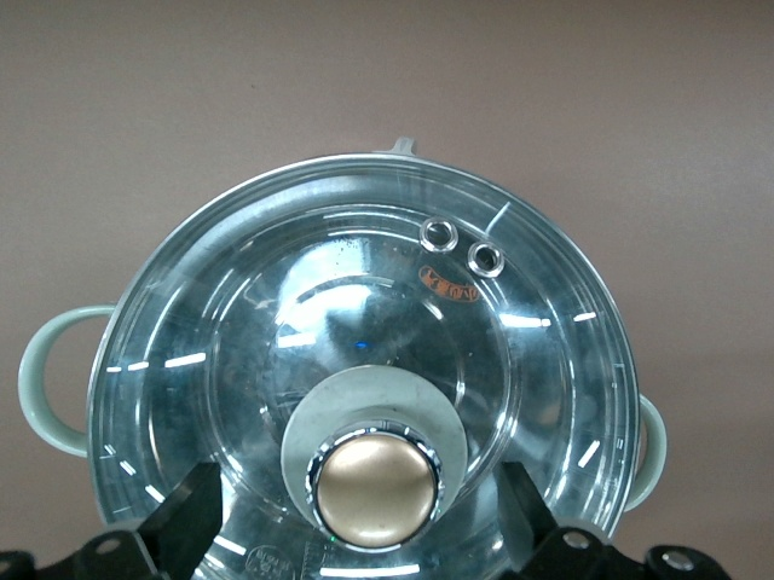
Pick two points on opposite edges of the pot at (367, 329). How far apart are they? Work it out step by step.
Actual span ≈ 22.6 cm
Edges: (92, 479), (608, 292)
Apparent span = √((608 - 92)² + (479 - 292)²) = 549 px
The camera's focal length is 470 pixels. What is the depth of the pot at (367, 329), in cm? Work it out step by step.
Depth = focal length × actual span / apparent span = 470 × 22.6 / 549 = 19.3 cm
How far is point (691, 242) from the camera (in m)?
0.36
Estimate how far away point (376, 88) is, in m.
0.33
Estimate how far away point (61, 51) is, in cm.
31.3
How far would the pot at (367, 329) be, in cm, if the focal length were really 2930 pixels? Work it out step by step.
Depth = focal length × actual span / apparent span = 2930 × 22.6 / 549 = 120.6 cm
